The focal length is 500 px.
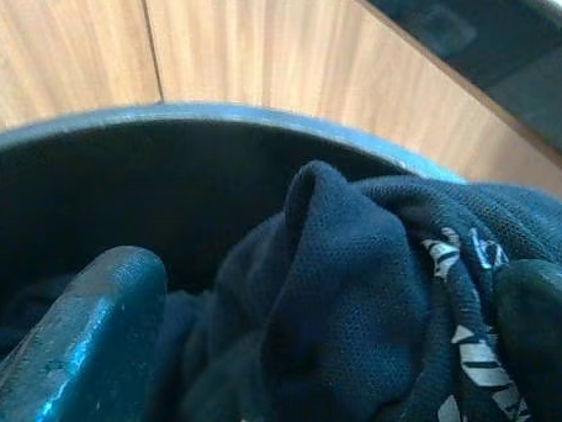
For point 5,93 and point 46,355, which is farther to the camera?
point 5,93

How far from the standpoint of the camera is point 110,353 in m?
0.071

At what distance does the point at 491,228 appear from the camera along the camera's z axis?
10.4 centimetres

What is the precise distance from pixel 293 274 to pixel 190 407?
0.132 m

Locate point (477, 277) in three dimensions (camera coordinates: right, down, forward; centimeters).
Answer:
(3.8, 1.3, 9.7)

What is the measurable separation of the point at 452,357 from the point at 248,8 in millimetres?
722

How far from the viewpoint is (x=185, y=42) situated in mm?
1000

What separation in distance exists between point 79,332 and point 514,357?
7.4 centimetres

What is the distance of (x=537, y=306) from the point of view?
8.4 cm

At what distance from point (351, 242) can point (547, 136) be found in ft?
1.267

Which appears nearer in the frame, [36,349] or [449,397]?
[36,349]

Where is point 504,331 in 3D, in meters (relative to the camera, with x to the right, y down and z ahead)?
(0.042, 0.022, 0.093)

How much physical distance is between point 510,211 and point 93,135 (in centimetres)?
17.7

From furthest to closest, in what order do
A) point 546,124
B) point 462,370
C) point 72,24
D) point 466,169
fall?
point 72,24, point 466,169, point 546,124, point 462,370

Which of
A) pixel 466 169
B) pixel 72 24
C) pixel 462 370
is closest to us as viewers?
pixel 462 370

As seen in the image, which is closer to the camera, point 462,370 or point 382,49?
point 462,370

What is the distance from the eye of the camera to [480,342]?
0.300ft

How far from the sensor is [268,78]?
0.797 m

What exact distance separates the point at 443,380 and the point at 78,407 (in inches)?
2.48

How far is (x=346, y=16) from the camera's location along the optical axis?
55.5cm

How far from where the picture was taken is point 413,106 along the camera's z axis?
54.1 centimetres

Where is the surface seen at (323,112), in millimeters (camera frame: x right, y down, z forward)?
(61, -140, 712)

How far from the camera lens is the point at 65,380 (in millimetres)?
61
